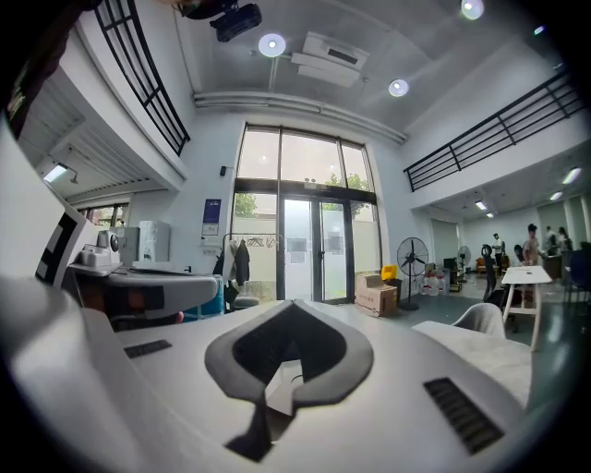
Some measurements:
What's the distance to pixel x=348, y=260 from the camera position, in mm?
2887
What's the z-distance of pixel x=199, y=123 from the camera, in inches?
95.5
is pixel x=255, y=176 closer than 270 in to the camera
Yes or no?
yes
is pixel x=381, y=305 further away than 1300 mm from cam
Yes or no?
yes
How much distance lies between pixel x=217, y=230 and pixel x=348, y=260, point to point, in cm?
266.3
